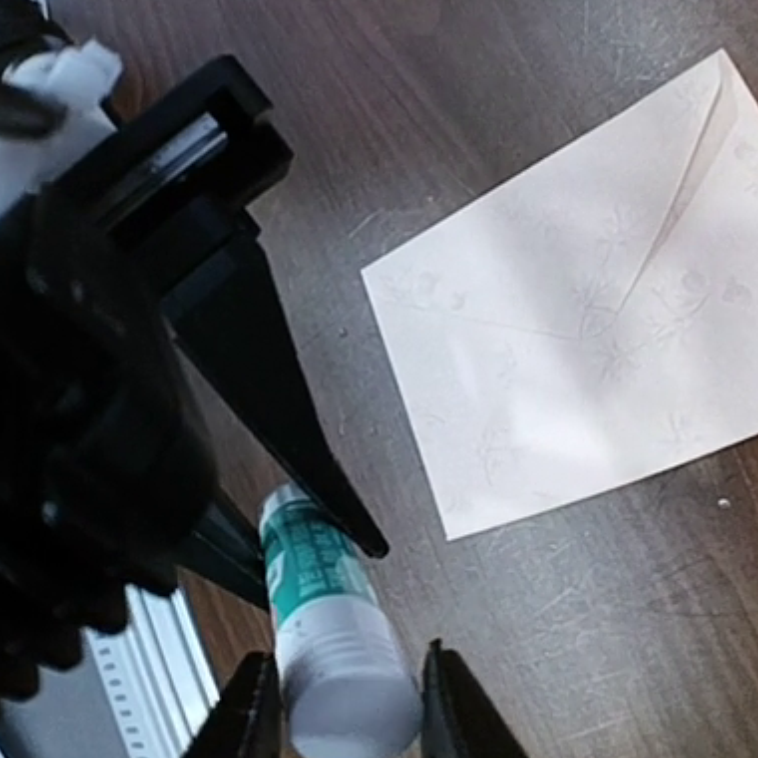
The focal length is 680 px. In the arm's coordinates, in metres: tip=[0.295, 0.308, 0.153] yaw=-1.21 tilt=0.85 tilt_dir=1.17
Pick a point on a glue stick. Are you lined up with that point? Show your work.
Glue stick: pixel (350, 689)
Where the gripper would land if lowered vertically: (350, 683)
Offset right in the picture ≈ 0.008 m
Offset up in the picture ≈ 0.004 m
Picture right, in the arm's axes = (cos(yaw), sin(yaw)) = (cos(-1.21), sin(-1.21)) = (0.353, -0.936)
Picture up, in the arm's axes = (-sin(yaw), cos(yaw)) = (0.936, 0.353)
Move = offset right * picture right + offset up * picture up = 0.008 * (0.353, -0.936) + 0.004 * (0.936, 0.353) = (0.007, -0.006) m
Goal = tip + move = (0.295, 0.308) + (0.007, -0.006) = (0.302, 0.302) m
Distance to move = sqrt(0.007^2 + (-0.006)^2) = 0.009 m
Lined up (within 0.02 m)? 0.009 < 0.02, so yes
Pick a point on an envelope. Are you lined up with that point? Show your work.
Envelope: pixel (641, 306)
Where the gripper would land if lowered vertically: (350, 683)
Offset right in the picture ≈ 0.010 m
Offset up in the picture ≈ 0.071 m
Picture right, in the arm's axes = (cos(yaw), sin(yaw)) = (cos(-1.21), sin(-1.21)) = (0.353, -0.936)
Picture up, in the arm's axes = (-sin(yaw), cos(yaw)) = (0.936, 0.353)
Move = offset right * picture right + offset up * picture up = 0.010 * (0.353, -0.936) + 0.071 * (0.936, 0.353) = (0.070, 0.016) m
Goal = tip + move = (0.295, 0.308) + (0.070, 0.016) = (0.365, 0.324) m
Distance to move = sqrt(0.070^2 + 0.016^2) = 0.072 m
Lined up (within 0.02 m)? 0.072 >= 0.02, so no
